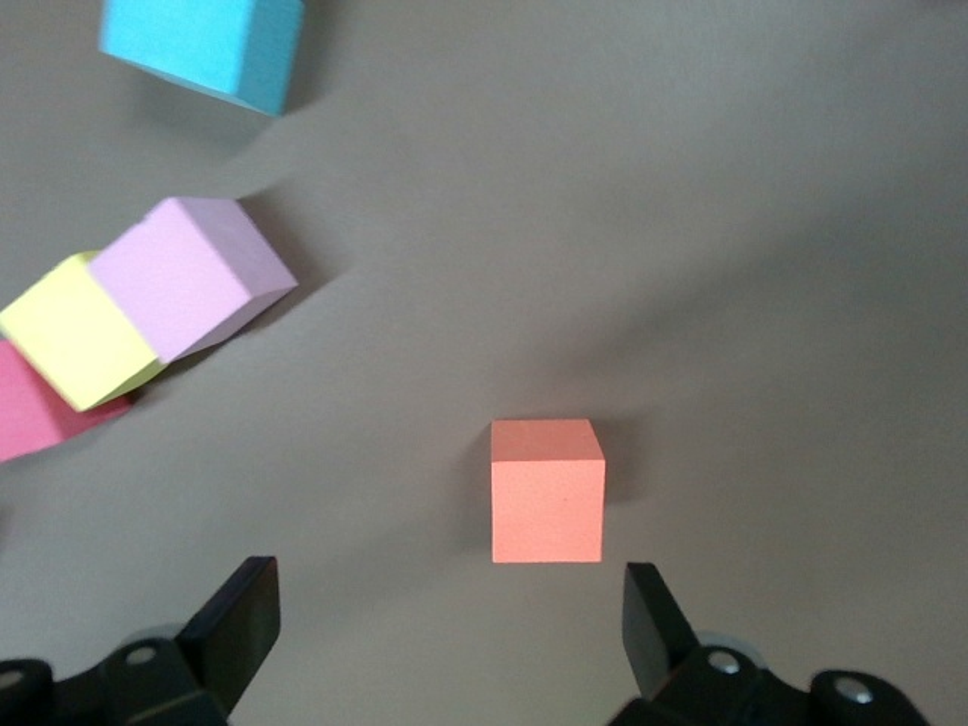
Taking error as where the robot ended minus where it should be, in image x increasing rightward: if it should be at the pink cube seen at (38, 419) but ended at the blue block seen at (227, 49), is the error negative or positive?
Positive.

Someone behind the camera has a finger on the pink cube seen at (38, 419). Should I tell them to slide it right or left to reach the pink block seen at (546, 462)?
Right.

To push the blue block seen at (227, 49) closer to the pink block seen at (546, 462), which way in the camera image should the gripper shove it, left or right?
Right.

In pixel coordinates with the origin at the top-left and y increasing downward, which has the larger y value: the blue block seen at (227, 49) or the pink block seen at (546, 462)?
The pink block.

